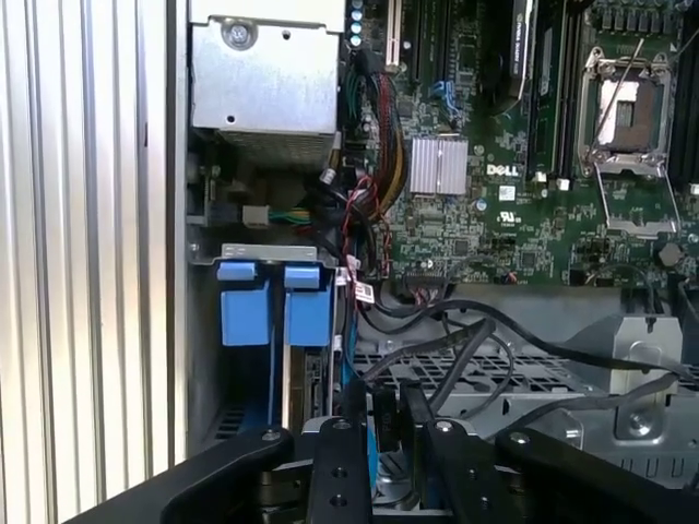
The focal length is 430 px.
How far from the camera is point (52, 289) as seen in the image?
0.345m

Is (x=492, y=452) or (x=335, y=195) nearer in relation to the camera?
(x=492, y=452)

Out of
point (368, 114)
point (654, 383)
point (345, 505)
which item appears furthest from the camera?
point (368, 114)

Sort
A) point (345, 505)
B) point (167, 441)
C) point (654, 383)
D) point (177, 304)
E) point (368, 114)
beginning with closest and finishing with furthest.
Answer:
point (345, 505), point (177, 304), point (654, 383), point (368, 114), point (167, 441)

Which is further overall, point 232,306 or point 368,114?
point 368,114

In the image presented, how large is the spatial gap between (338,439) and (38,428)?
367mm

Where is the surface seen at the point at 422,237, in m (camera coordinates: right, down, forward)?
(0.059, -0.024, 0.346)

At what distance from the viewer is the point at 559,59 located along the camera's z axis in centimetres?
32.1

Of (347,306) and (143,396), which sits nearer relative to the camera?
(347,306)

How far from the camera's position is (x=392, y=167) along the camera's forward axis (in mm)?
271

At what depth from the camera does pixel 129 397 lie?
0.360 meters

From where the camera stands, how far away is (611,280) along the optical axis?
362 millimetres

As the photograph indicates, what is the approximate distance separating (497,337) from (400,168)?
176 millimetres

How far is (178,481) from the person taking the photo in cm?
8.7

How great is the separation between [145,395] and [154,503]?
31.8cm

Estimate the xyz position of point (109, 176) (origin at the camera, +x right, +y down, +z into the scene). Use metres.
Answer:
(-0.190, -0.073, 0.341)

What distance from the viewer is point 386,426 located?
0.147 m

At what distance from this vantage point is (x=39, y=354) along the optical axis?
1.143 feet

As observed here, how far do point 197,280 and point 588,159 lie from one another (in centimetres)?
31.4

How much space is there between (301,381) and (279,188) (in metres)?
0.163

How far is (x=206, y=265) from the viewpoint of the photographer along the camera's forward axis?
206 mm

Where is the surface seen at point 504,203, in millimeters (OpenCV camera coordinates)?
(126, -52, 349)

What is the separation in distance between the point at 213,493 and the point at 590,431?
280 millimetres
